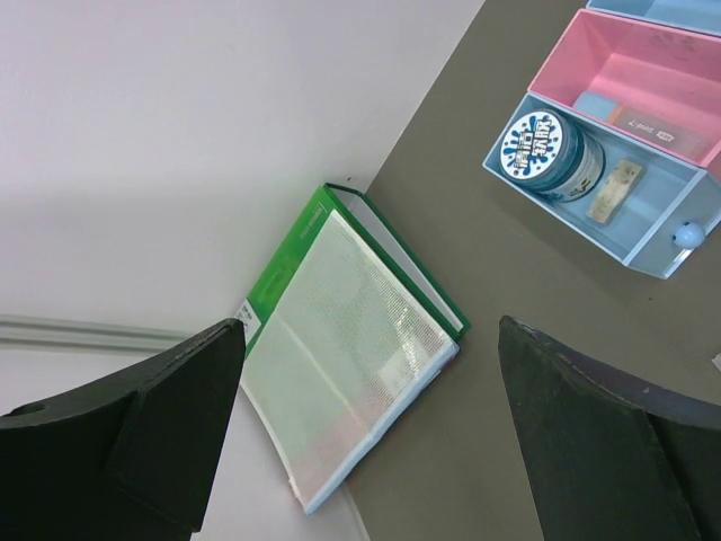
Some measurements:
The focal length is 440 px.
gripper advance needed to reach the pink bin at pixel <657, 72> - 290mm.
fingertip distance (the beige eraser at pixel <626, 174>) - 320mm.
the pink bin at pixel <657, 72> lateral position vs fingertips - Right by 245mm.
